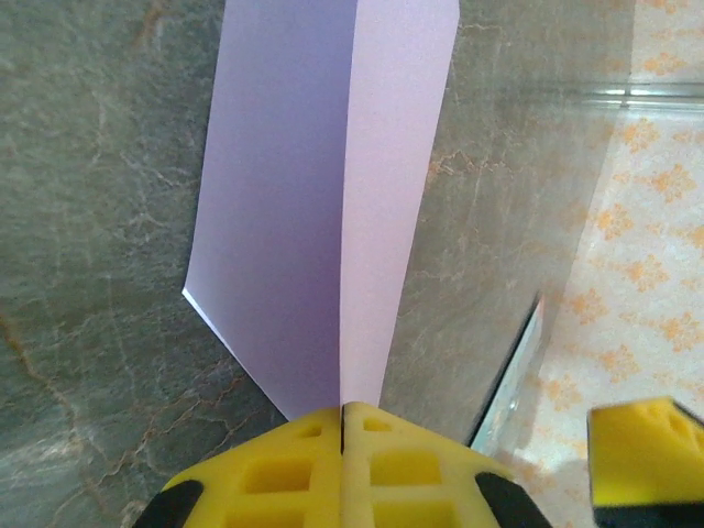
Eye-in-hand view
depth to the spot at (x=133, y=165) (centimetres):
8.1
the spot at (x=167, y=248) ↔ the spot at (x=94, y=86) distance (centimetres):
3.3
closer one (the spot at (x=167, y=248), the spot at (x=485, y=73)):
spot at (x=167, y=248)
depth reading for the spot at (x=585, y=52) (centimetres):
36.5
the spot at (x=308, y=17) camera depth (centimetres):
9.5
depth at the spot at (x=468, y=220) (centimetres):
23.4
